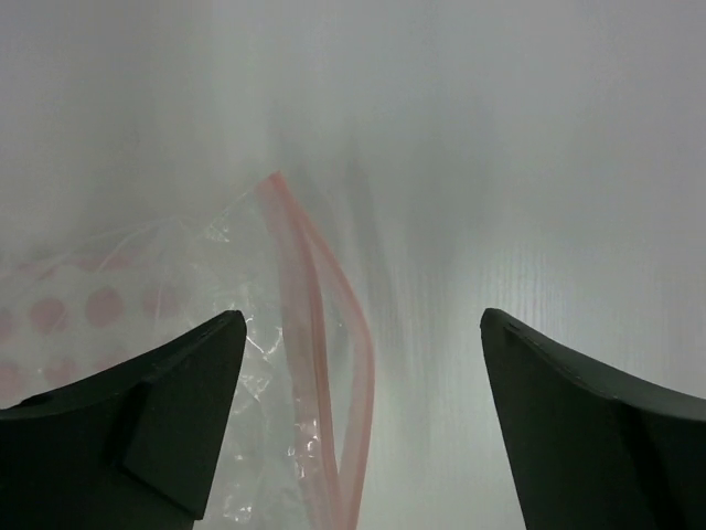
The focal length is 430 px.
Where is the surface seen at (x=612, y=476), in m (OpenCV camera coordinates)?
(0.042, 0.035, 0.071)

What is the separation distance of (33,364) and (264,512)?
202 mm

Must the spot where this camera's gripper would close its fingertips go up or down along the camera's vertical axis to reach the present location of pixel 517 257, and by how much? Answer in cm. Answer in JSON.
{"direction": "up", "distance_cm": 2.5}

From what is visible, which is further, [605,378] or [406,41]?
[406,41]

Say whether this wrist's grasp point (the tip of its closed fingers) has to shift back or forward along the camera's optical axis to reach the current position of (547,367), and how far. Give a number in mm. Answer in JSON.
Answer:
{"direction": "back", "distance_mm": 54}

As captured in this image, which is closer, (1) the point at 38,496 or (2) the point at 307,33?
(1) the point at 38,496

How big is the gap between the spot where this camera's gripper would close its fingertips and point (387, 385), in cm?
17.0

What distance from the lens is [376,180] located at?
0.979 ft

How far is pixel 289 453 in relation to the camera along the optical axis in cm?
31.0

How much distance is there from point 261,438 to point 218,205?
169mm

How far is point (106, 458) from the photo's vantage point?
0.071 m

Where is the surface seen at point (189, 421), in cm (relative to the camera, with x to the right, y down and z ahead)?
(-4.1, 3.8, 10.4)

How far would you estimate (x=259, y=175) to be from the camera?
301 mm

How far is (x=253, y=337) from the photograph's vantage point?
306 mm

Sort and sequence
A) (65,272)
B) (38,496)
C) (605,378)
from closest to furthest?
(38,496), (605,378), (65,272)

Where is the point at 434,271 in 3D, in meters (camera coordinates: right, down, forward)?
(0.052, 0.004, 0.300)

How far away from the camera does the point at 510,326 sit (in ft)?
0.408

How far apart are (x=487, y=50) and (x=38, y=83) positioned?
31.7 cm

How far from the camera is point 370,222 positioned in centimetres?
30.0

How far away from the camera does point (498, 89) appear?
0.960 feet

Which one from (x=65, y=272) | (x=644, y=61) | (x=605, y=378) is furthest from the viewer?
(x=65, y=272)

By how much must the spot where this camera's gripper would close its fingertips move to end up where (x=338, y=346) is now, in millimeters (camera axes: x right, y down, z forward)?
(-15, 38, 155)

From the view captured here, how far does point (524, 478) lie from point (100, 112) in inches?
13.38

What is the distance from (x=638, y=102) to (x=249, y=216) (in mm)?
277

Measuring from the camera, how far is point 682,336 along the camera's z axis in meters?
0.295

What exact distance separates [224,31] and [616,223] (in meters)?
0.302

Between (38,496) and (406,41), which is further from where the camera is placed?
(406,41)
